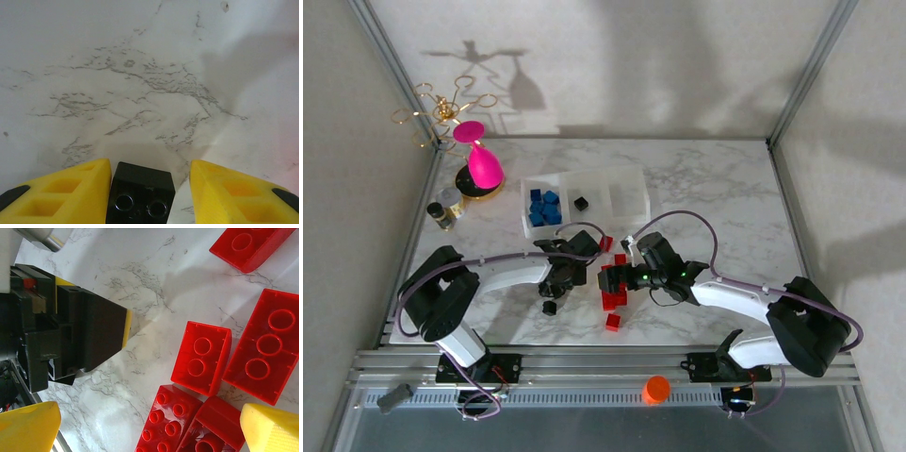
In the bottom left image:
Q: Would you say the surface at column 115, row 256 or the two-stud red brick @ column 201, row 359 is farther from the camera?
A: the surface at column 115, row 256
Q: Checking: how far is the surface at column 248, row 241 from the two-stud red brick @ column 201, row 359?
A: 3 in
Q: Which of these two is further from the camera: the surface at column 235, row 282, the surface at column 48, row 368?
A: the surface at column 235, row 282
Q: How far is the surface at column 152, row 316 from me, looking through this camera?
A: 7 in
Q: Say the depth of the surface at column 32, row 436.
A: 3 in
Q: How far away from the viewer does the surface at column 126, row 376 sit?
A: 8 in
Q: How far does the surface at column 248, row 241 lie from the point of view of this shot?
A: 5 in
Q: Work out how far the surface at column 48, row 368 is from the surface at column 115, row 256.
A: 7 in
